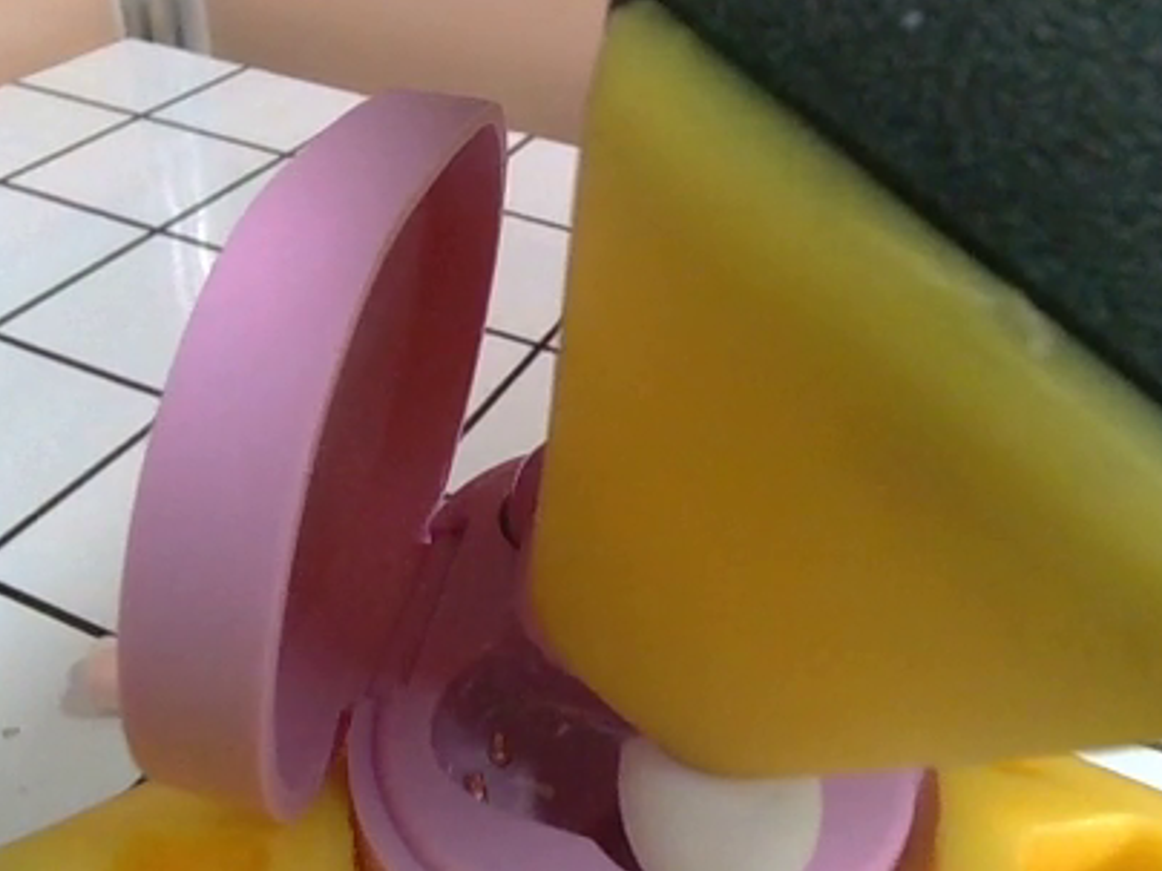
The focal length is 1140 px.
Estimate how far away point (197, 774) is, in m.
0.062
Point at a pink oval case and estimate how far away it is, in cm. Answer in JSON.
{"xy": [320, 605], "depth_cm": 7.6}
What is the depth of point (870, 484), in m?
0.043
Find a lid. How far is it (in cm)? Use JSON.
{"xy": [303, 441], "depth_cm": 5.2}
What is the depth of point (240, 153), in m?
0.605
